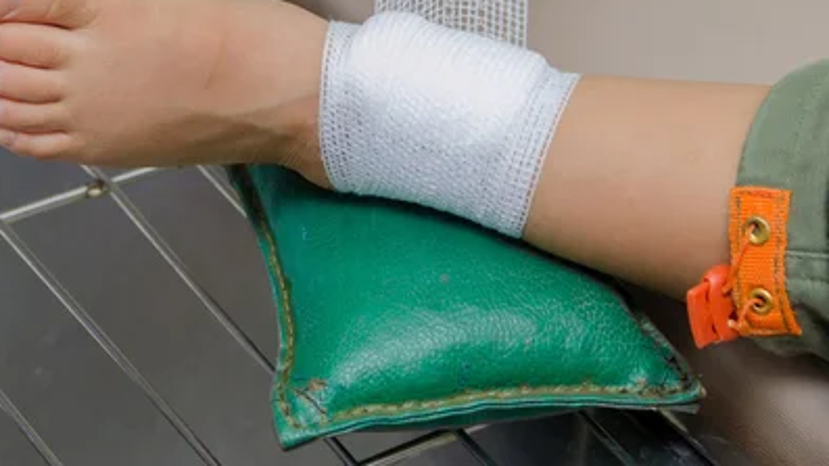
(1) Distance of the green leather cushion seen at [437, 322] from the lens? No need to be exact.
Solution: ~82 centimeters.
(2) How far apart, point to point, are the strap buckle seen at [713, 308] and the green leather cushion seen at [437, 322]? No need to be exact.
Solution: ~9 centimeters.
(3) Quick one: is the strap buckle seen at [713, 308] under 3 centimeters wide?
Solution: Yes.
